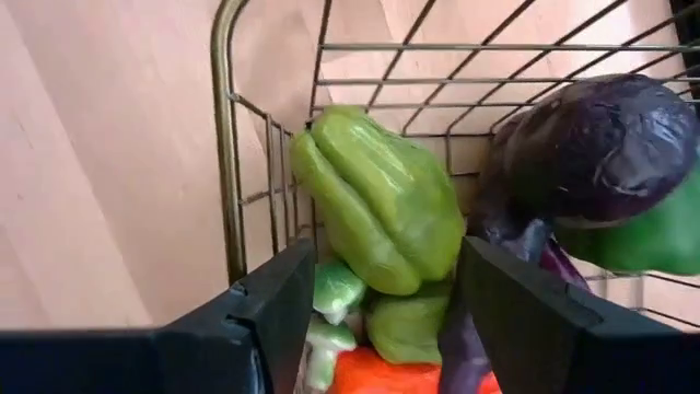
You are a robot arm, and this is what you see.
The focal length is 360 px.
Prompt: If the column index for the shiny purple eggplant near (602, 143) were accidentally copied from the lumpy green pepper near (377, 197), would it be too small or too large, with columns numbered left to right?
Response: Too small

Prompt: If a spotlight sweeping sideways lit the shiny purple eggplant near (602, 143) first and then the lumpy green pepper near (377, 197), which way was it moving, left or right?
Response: Left

